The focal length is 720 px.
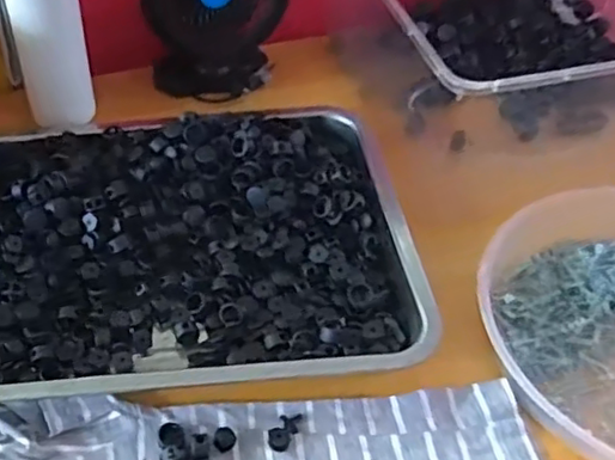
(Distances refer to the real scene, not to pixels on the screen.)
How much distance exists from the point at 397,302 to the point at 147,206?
0.19 metres

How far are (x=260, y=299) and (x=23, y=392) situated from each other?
175 mm

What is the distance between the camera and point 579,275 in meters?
0.54

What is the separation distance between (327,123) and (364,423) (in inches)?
10.24

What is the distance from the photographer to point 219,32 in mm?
656

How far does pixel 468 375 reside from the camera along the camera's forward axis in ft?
1.69

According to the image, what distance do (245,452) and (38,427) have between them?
133mm

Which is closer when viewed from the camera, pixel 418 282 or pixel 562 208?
pixel 418 282

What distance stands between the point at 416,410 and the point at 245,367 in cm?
11.1

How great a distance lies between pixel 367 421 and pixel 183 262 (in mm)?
172

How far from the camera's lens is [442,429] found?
465mm

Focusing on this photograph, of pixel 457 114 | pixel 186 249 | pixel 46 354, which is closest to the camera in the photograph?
pixel 46 354

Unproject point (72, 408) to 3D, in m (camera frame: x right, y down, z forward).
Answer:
(-0.152, 0.116, 0.441)

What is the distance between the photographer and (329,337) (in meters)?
0.48

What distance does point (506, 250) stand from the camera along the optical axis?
22.46 inches

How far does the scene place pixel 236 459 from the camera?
0.44m

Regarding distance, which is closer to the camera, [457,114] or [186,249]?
[186,249]

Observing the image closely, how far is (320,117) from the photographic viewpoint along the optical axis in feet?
2.02

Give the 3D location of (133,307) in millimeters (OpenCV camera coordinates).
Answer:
(-124, 55, 494)

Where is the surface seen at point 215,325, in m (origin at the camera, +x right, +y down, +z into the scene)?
(-0.065, 0.067, 0.497)

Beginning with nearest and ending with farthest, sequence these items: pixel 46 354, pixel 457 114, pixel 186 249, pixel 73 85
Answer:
pixel 46 354 < pixel 186 249 < pixel 73 85 < pixel 457 114

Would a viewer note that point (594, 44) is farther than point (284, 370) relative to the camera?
Yes

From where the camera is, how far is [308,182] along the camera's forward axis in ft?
1.86
